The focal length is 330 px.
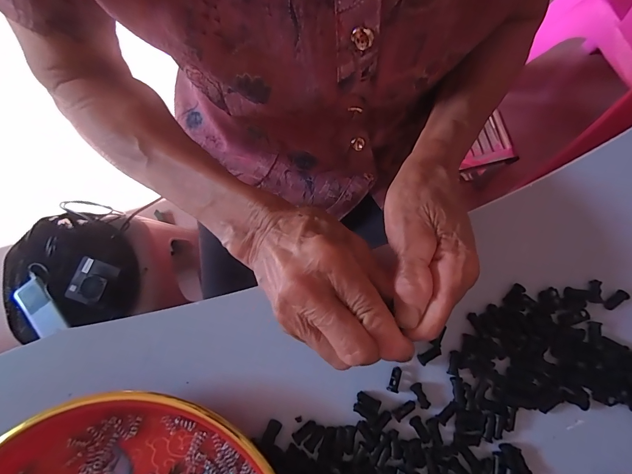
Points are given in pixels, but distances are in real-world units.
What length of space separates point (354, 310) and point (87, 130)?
0.828ft

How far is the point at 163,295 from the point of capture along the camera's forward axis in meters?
0.699

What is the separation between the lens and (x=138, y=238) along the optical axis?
2.229ft

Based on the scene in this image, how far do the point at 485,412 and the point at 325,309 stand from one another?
14.3 cm

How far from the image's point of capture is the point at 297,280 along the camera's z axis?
6.91 inches

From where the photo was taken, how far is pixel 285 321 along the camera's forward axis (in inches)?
7.40

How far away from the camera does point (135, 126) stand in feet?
0.863

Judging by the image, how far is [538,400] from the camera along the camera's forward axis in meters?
0.220

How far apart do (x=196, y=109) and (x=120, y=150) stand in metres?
0.184

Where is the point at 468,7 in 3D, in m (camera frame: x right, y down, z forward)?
(0.097, -0.145, 0.208)

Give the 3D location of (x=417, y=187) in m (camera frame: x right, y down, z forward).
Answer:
(0.061, -0.030, 0.198)

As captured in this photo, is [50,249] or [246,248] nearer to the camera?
[246,248]

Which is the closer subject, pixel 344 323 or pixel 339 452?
pixel 344 323

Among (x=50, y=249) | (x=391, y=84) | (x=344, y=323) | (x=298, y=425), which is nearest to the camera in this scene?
(x=344, y=323)

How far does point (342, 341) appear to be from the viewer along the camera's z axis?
0.176m

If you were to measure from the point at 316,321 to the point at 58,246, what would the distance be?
25.31 inches

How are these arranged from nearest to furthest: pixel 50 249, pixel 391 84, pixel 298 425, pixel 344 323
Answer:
pixel 344 323, pixel 298 425, pixel 391 84, pixel 50 249

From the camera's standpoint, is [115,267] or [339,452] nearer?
[339,452]

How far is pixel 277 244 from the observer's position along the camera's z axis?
0.677 feet

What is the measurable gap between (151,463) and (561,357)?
286 millimetres

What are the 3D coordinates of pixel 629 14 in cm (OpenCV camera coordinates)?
(58.2, -41.3, 59.9)

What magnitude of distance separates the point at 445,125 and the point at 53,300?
27.03 inches

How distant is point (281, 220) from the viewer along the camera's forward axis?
0.720 feet
